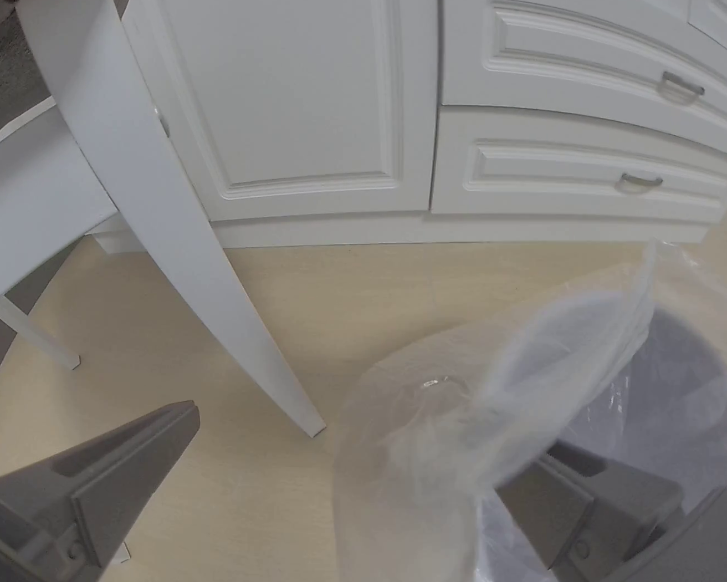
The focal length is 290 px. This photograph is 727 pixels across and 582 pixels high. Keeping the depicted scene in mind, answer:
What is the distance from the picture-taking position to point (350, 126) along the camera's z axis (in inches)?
13.99

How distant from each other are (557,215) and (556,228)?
35mm

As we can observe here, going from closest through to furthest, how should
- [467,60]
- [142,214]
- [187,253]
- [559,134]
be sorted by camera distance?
[142,214], [187,253], [467,60], [559,134]

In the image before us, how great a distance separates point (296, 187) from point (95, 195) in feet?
1.324

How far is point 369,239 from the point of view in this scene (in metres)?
0.538

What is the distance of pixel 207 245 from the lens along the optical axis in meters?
0.102

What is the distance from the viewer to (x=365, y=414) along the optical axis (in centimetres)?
34.1

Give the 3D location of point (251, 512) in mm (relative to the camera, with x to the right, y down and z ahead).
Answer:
(-125, 270, 281)

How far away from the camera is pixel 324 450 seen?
33.1 cm

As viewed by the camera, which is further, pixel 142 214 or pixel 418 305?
pixel 418 305

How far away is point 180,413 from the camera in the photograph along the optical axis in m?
0.082

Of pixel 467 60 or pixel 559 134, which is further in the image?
pixel 559 134

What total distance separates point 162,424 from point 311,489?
303mm

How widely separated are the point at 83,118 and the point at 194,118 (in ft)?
1.257

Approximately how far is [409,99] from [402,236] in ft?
0.825

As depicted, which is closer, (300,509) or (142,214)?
(142,214)

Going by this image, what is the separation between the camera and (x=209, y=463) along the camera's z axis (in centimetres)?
31.3

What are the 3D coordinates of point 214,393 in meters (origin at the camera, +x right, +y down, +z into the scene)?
(-0.213, 0.154, 0.373)

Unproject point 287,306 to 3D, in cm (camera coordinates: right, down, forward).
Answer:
(-12.7, 2.7, 47.2)

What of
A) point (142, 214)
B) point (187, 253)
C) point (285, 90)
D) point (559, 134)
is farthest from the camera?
point (559, 134)

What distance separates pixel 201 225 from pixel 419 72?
0.340 metres

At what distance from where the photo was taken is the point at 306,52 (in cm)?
27.2

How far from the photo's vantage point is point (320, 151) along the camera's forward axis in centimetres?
38.6
